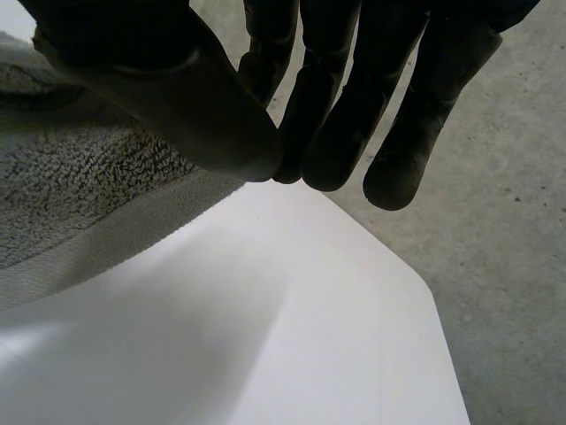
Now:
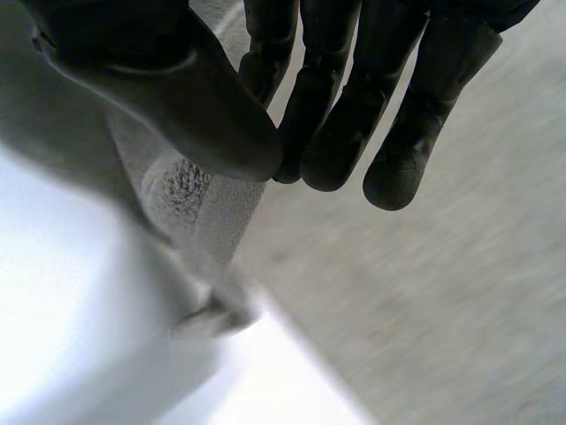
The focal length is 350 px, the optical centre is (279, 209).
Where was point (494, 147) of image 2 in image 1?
out of view
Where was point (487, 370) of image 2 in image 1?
[474, 168]
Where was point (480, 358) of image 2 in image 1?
[468, 158]
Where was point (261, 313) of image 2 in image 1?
hidden
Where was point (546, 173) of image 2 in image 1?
out of view
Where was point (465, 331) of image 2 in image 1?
[454, 136]
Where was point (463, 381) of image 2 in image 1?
[454, 182]
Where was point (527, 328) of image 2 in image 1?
[509, 122]
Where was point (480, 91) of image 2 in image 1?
out of view
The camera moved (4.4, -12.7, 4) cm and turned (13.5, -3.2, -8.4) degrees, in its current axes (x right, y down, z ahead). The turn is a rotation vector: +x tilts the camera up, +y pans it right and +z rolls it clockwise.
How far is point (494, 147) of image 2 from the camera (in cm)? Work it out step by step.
In image 1: out of view, so can't triangulate
Estimated depth ≈ 50.9 cm
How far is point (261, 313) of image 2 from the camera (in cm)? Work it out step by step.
In image 1: hidden, so can't triangulate
Estimated depth ≈ 59.3 cm
